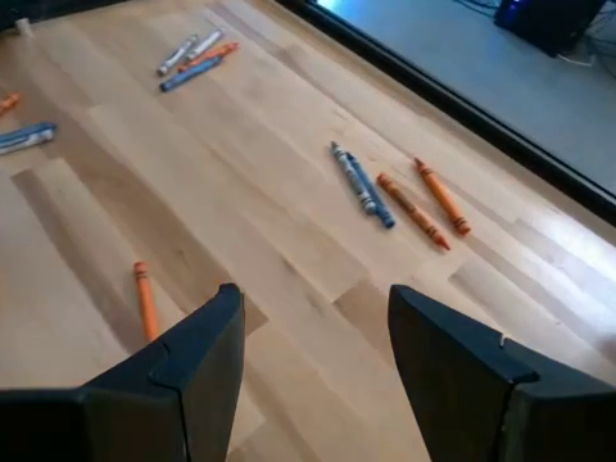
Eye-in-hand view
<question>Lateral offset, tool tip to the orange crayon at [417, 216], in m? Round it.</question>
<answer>Right: 0.11 m.</answer>
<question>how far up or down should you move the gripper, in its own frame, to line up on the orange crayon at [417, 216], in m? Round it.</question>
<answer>Down: 0.06 m.</answer>
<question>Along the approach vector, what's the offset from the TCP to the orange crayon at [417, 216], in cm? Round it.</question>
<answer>Approx. 25 cm.</answer>
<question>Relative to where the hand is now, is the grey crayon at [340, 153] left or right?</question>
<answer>Right.</answer>
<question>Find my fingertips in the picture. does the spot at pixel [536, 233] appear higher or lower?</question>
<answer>Higher.</answer>
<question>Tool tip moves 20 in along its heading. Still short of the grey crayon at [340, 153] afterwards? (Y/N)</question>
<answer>N.</answer>
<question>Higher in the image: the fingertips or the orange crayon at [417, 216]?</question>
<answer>The orange crayon at [417, 216].</answer>
